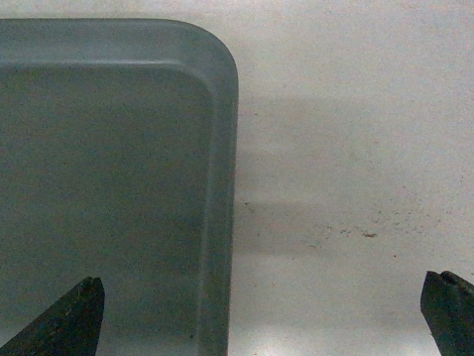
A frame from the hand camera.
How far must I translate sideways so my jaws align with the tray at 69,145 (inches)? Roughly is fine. From here, 3 in to the left.
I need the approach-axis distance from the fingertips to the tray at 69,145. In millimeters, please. Roughly 71 mm ahead of the tips.
